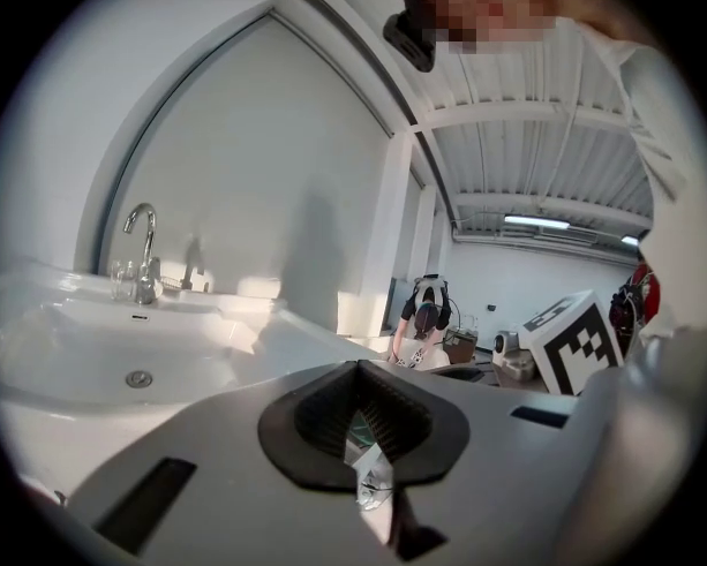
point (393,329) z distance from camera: 2.17 m.
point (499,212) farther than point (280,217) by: 1.75 m.
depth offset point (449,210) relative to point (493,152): 1.42 m.
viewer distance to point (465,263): 3.57 m.
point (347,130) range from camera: 1.00 m.
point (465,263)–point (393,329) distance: 2.69 m.
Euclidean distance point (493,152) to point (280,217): 2.48 m.
